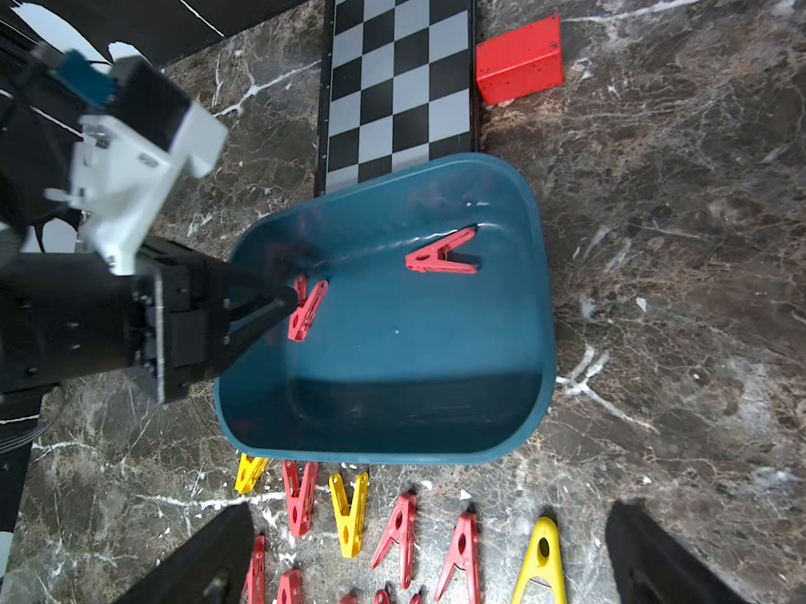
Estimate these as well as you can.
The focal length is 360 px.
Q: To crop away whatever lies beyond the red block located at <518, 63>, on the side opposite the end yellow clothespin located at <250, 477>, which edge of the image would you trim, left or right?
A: Right.
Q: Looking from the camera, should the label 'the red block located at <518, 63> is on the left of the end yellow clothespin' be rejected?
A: Yes.
